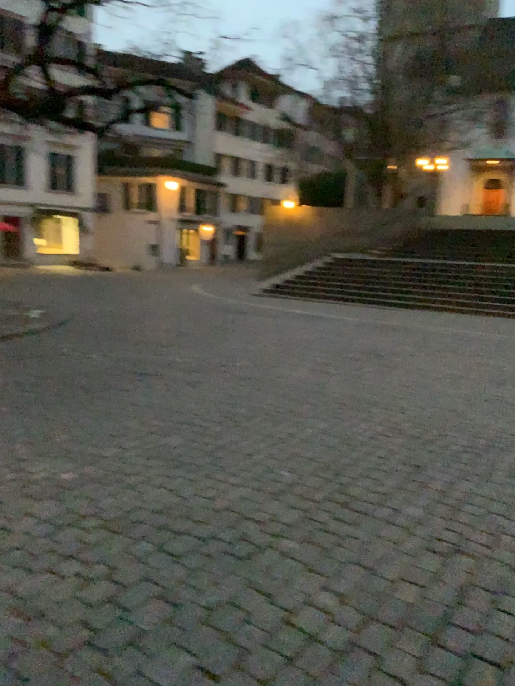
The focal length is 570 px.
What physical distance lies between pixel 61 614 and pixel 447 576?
1.59 metres

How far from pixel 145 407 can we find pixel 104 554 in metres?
2.45

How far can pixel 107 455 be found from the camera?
3770mm

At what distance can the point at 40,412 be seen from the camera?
463 cm

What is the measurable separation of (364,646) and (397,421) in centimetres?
293

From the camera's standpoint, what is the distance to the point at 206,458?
3.82 m

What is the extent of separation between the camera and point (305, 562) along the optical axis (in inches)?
99.9

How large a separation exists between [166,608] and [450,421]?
131 inches

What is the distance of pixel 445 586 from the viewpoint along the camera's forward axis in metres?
2.39

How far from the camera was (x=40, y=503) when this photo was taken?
3014 mm

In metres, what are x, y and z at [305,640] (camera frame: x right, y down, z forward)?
(0.17, 1.08, 2.03)

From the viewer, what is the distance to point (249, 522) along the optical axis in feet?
9.53

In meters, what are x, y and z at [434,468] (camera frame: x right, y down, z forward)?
(1.17, 0.87, 3.75)

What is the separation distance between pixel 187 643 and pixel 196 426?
2554 mm

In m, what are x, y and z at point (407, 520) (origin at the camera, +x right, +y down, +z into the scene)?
(0.79, 0.96, 2.99)

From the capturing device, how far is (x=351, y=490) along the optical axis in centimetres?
336

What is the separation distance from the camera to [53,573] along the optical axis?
7.79ft
